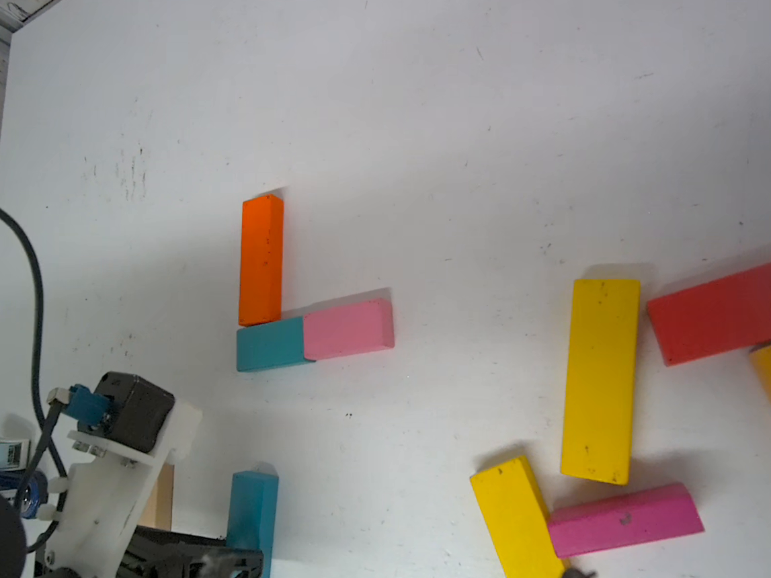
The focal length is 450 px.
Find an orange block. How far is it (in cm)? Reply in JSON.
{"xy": [263, 210], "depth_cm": 32.9}
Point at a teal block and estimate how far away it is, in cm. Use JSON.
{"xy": [254, 487], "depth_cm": 29.9}
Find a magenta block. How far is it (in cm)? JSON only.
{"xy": [648, 515], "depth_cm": 18.9}
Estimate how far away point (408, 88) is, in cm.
30.4
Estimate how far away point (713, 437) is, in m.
0.205
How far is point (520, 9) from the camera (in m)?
0.276
